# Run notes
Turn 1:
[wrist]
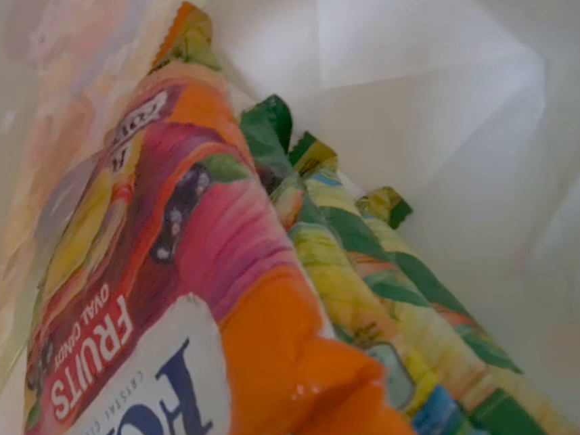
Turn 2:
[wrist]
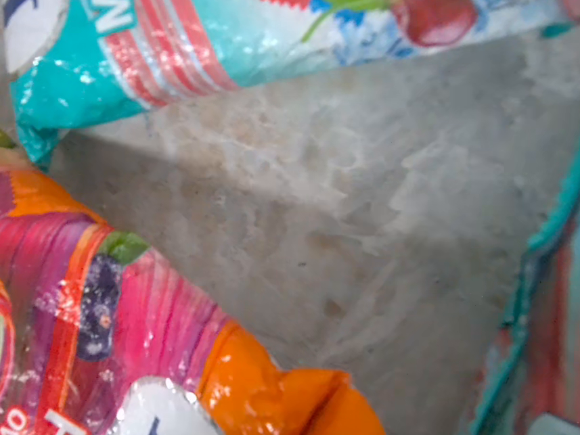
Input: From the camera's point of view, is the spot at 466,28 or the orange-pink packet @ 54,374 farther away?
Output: The spot at 466,28.
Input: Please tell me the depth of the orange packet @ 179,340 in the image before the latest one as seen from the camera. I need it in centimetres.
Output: ~9.1 centimetres.
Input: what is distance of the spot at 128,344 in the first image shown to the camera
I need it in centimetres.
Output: ~10.0 centimetres.
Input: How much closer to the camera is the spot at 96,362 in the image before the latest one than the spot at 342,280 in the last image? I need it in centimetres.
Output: 2.4 centimetres.
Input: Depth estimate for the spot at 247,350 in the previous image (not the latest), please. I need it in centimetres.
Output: ~8.1 centimetres.
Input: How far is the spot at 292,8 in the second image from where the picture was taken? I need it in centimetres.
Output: ~11.3 centimetres.
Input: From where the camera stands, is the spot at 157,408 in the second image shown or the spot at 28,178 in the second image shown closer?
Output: The spot at 157,408 in the second image shown.
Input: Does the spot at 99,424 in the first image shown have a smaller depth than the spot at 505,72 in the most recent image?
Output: Yep.
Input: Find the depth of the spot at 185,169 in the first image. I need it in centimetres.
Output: ~11.1 centimetres.
